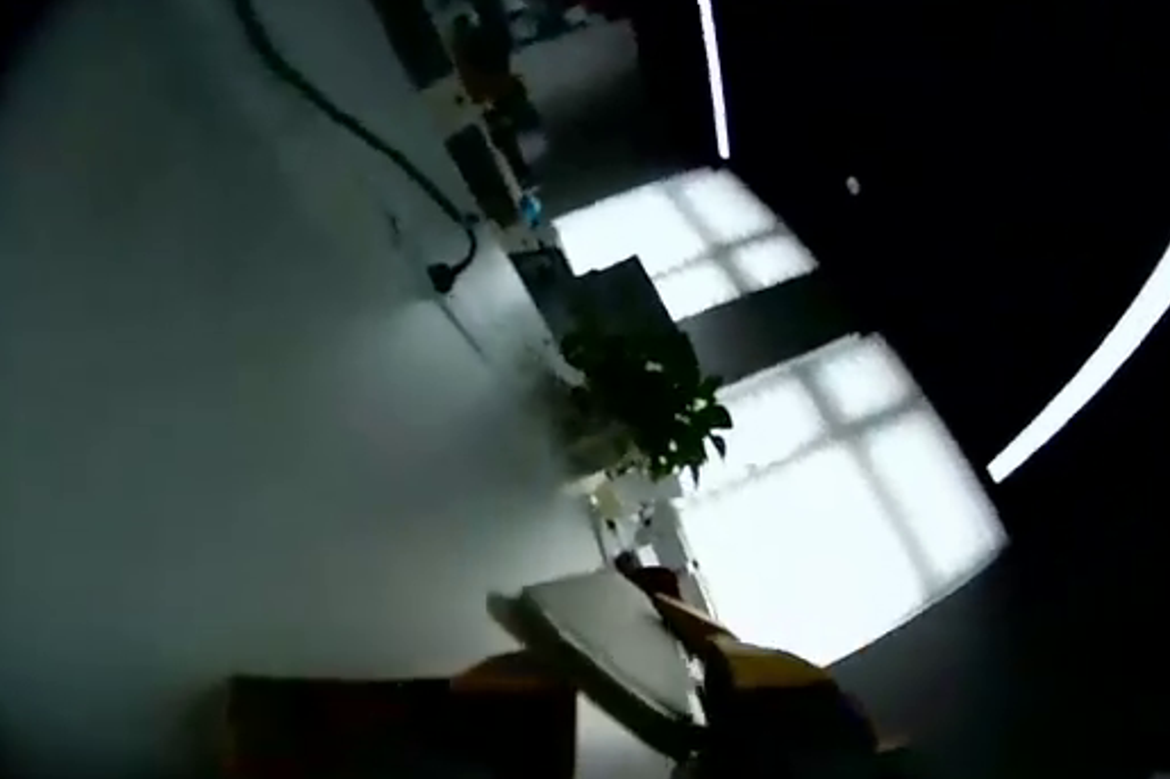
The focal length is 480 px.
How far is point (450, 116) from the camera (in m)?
2.057
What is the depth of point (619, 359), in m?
1.055
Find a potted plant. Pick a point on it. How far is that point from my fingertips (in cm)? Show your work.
Where the fingertips would meet: at (637, 614), depth: about 12.4 cm
Potted plant: at (644, 412), depth: about 105.9 cm
Ahead = object depth - fingertip depth = 105.9 - 12.4 = 93.5 cm
Right of the fingertips: about -0.3 cm
Down from the fingertips: about -9.4 cm
Distance = sqrt(ahead^2 + right^2 + down^2) = sqrt(93.5^2 + (-0.3)^2 + (-9.4)^2) = 94.0 cm
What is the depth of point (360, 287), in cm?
28.3
